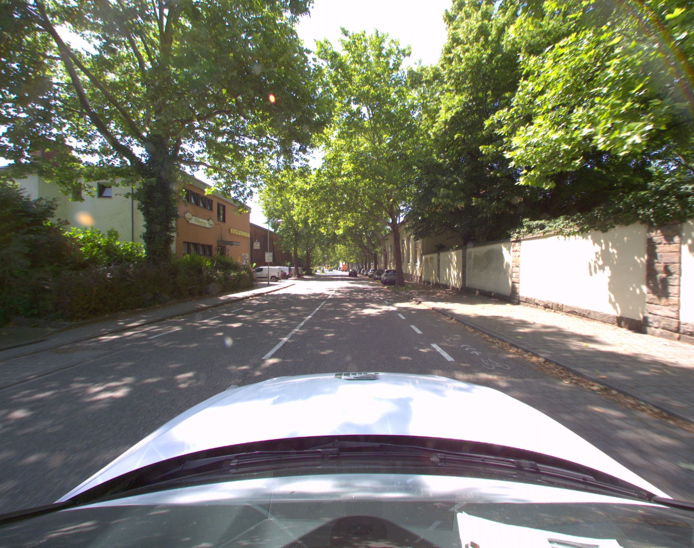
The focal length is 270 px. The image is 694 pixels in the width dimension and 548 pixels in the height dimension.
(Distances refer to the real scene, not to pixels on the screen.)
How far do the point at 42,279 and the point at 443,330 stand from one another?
1131 cm

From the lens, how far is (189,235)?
59.9ft

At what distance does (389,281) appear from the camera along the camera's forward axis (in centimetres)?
2715

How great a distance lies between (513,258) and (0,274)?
17256 mm

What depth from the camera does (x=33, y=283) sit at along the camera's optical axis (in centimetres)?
781

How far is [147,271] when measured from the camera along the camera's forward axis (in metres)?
10.2

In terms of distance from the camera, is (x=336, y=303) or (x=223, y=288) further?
(x=223, y=288)

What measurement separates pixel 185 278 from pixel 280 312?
553cm

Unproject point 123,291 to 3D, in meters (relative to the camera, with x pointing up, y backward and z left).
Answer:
(-0.54, -9.06, 7.24)

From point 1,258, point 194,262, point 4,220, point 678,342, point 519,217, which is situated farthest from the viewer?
point 194,262

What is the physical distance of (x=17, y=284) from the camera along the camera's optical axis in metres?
7.75

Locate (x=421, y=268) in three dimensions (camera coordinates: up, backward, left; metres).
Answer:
(0.56, -28.11, -7.70)

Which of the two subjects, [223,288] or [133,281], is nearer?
[133,281]

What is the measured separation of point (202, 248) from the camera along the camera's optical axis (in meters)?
20.3

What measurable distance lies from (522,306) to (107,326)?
13.1m

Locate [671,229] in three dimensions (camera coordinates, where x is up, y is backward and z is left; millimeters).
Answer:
(855, -5147, -6299)

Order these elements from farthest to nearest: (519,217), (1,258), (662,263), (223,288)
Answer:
(223,288), (519,217), (1,258), (662,263)

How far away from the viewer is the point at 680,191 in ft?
16.2

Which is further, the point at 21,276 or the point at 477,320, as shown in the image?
the point at 21,276

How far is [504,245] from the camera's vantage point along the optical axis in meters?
11.8

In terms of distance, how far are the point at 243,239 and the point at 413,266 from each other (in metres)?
18.7

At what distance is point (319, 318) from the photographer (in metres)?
8.66

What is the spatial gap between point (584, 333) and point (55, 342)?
11.4 metres
